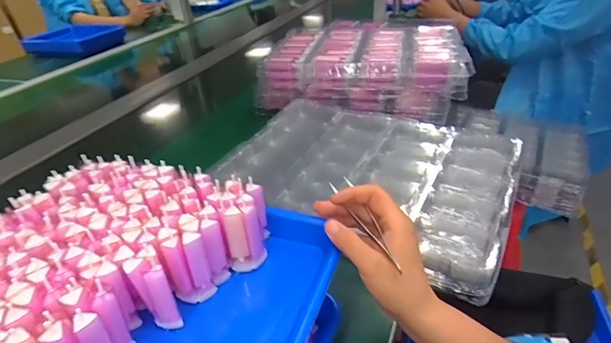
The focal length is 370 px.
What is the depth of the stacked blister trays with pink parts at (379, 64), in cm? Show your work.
Opposite edges: (265, 58), (472, 75)
Actual size: about 46.3 cm
Apparent size = sqrt((472 - 265)^2 + (75 - 58)^2) = 208 px
Depth = focal length * actual size / apparent size = 370 * 46.3 / 208 = 82.4 cm
